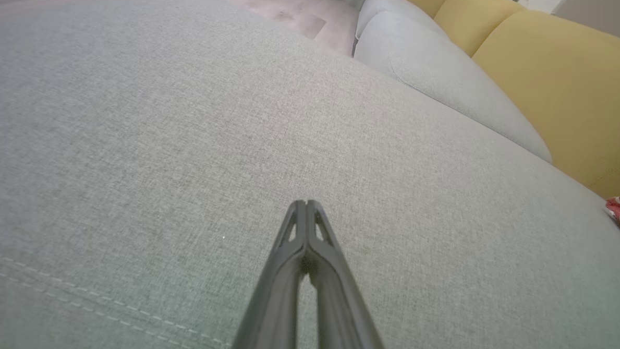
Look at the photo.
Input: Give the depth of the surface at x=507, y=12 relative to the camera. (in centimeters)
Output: Roughly 136.3 centimeters from the viewpoint.
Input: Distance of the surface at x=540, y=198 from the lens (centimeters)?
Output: Around 30.5 centimeters.
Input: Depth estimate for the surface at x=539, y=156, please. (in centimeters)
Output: I'd estimate 67.7 centimeters.
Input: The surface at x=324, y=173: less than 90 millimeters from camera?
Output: no
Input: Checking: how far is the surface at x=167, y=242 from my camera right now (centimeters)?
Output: Approximately 13.2 centimeters.
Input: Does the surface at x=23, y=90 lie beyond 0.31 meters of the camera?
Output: no
